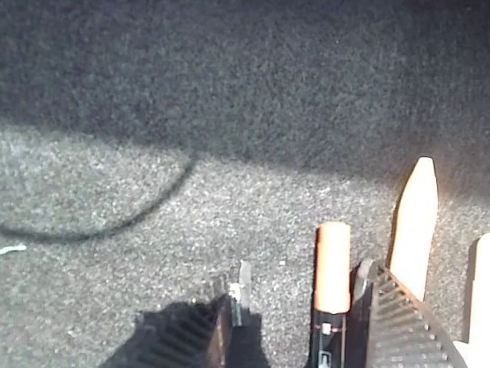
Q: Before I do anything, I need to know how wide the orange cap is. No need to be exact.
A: 0.01 meters
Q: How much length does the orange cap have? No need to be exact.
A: 0.03 meters
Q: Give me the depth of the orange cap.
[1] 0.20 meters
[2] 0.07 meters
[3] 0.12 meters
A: 3
